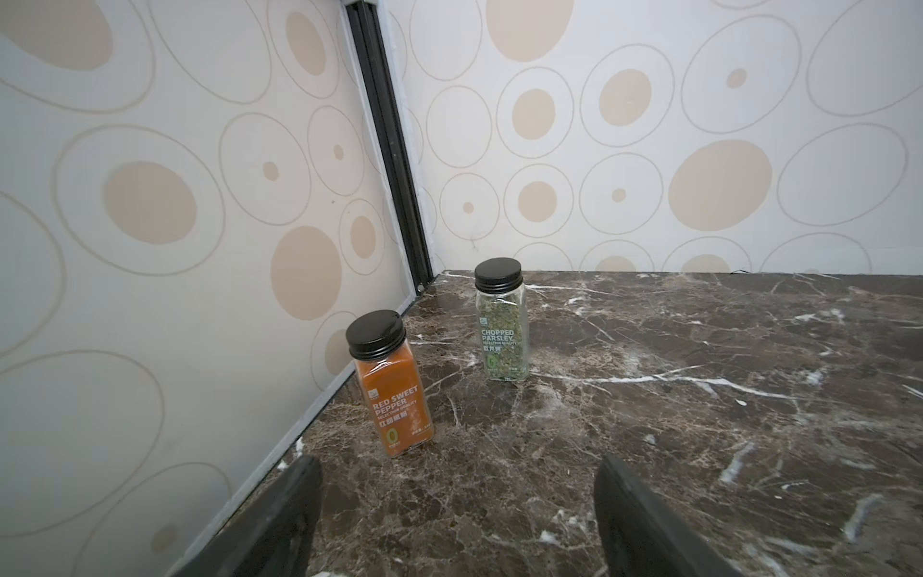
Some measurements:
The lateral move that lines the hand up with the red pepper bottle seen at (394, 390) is two inches to the left.
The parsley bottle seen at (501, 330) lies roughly eight inches from the fingertips.
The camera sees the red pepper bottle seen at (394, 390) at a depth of nine inches.
